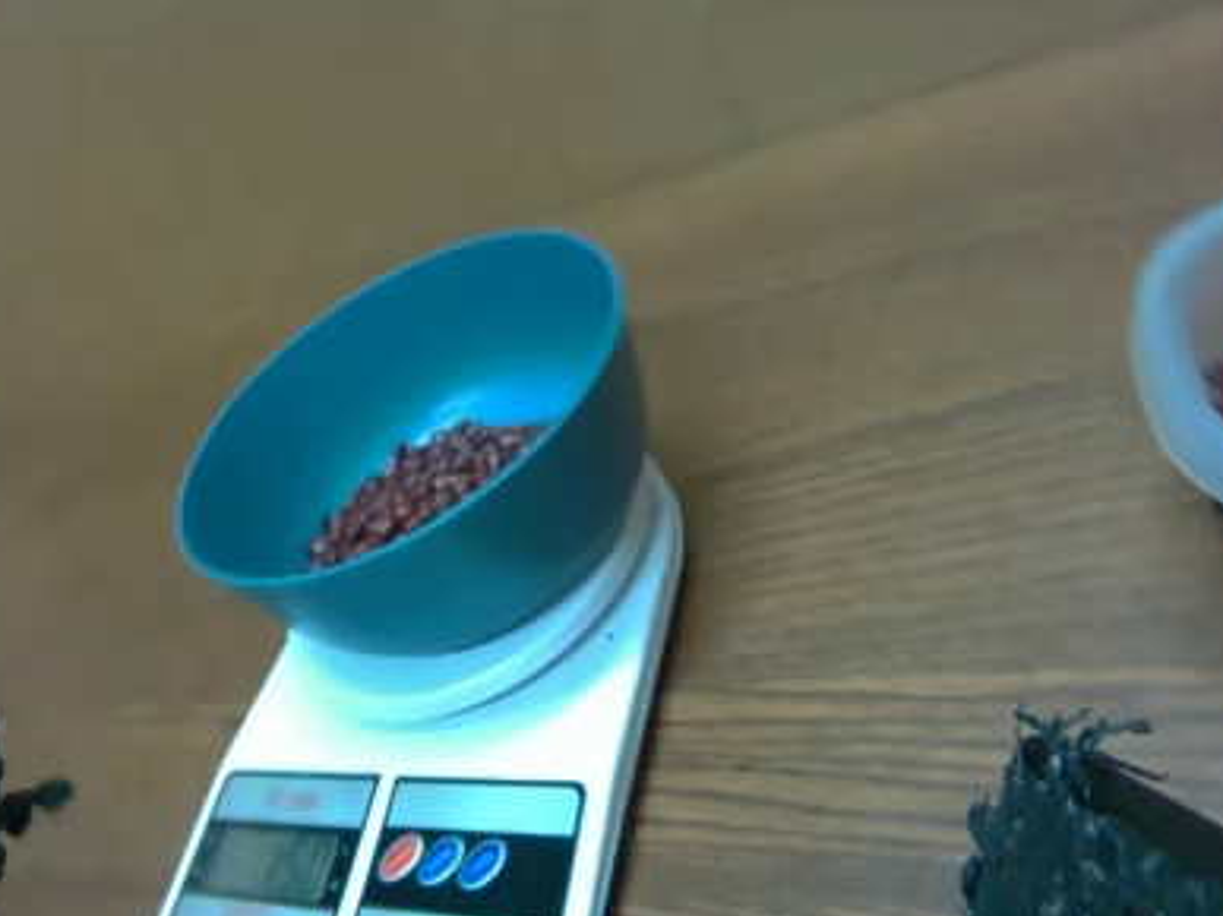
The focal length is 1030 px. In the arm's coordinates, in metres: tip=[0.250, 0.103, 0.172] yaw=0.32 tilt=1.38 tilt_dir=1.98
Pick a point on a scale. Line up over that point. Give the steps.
Scale: pixel (402, 841)
Spot straight below the gripper: below the image
Offset right in the image ~ -0.114 m
Offset up in the image ~ 0.113 m
Image right, in the arm's axes = (cos(yaw), sin(yaw)) = (cos(0.32), sin(0.32)) = (0.949, 0.315)
Image up, in the arm's axes = (-sin(yaw), cos(yaw)) = (-0.315, 0.949)
Move = offset right * image right + offset up * image up = -0.114 * (0.949, 0.315) + 0.113 * (-0.315, 0.949) = (-0.144, 0.071) m
Goal = tip + move = (0.250, 0.103) + (-0.144, 0.071) = (0.106, 0.174) m
Length of the move = sqrt((-0.144)**2 + 0.071**2) = 0.161 m
Lined up to begin with (within 0.02 m)? 0.161 >= 0.02, so no
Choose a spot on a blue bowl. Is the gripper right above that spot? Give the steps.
Blue bowl: pixel (481, 336)
Spot straight below the gripper: below the image
Offset right in the image ~ -0.067 m
Offset up in the image ~ 0.290 m
Image right, in the arm's axes = (cos(yaw), sin(yaw)) = (cos(0.32), sin(0.32)) = (0.949, 0.315)
Image up, in the arm's axes = (-sin(yaw), cos(yaw)) = (-0.315, 0.949)
Move = offset right * image right + offset up * image up = -0.067 * (0.949, 0.315) + 0.290 * (-0.315, 0.949) = (-0.155, 0.254) m
Goal = tip + move = (0.250, 0.103) + (-0.155, 0.254) = (0.095, 0.357) m
Length of the move = sqrt((-0.155)**2 + 0.254**2) = 0.298 m
Lined up (within 0.02 m)? 0.298 >= 0.02, so no
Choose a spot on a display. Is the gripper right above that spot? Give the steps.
Display: pixel (270, 860)
Spot straight below the gripper: below the image
Offset right in the image ~ -0.164 m
Offset up in the image ~ 0.120 m
Image right, in the arm's axes = (cos(yaw), sin(yaw)) = (cos(0.32), sin(0.32)) = (0.949, 0.315)
Image up, in the arm's axes = (-sin(yaw), cos(yaw)) = (-0.315, 0.949)
Move = offset right * image right + offset up * image up = -0.164 * (0.949, 0.315) + 0.120 * (-0.315, 0.949) = (-0.193, 0.062) m
Goal = tip + move = (0.250, 0.103) + (-0.193, 0.062) = (0.057, 0.165) m
Length of the move = sqrt((-0.193)**2 + 0.062**2) = 0.203 m
Lined up (within 0.02 m)? 0.203 >= 0.02, so no
